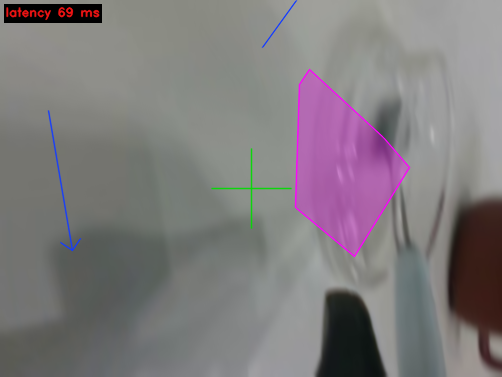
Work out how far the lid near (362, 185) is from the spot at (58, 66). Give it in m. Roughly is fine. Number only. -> 0.15
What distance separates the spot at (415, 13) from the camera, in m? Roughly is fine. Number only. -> 0.26
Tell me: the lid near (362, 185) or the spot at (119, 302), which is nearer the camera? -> spot at (119, 302)
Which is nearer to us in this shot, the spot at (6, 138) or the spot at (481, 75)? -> spot at (6, 138)
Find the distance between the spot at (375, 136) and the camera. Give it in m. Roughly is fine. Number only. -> 0.23
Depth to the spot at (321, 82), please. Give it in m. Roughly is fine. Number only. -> 0.18
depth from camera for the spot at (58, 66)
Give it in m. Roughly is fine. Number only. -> 0.09
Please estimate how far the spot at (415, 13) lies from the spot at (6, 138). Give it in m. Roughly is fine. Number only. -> 0.22
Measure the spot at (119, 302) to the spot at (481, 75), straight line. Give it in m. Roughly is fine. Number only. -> 0.38
